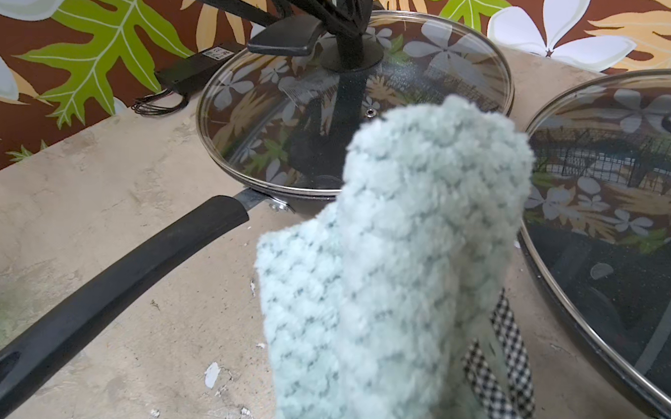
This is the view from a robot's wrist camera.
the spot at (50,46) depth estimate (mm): 536
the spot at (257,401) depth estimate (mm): 253
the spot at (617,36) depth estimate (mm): 428
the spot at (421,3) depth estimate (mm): 652
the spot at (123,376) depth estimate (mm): 290
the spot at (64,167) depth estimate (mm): 499
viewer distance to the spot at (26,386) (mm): 184
